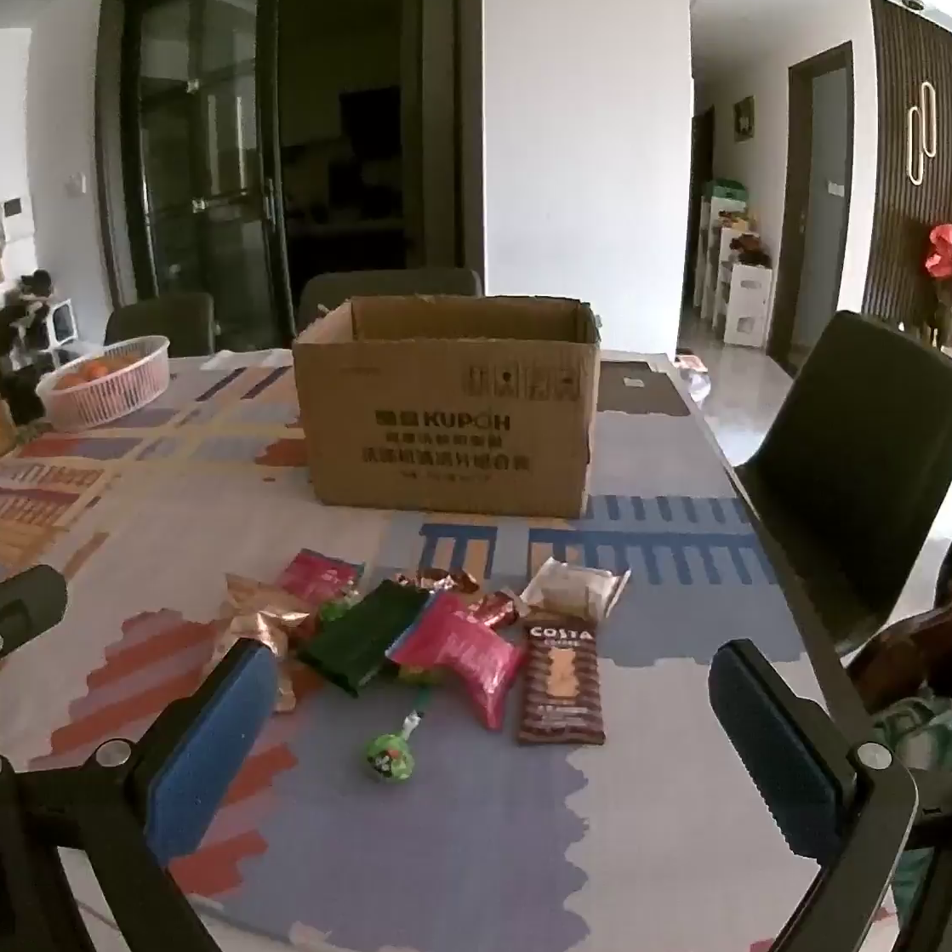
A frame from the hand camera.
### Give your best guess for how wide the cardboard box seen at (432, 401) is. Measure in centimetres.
approximately 23.0 centimetres

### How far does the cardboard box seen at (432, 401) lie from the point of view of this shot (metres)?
approximately 0.384 metres

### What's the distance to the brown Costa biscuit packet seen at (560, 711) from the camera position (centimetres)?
approximately 26.7 centimetres

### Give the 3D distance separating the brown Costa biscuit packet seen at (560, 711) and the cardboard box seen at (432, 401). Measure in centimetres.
approximately 23.5 centimetres

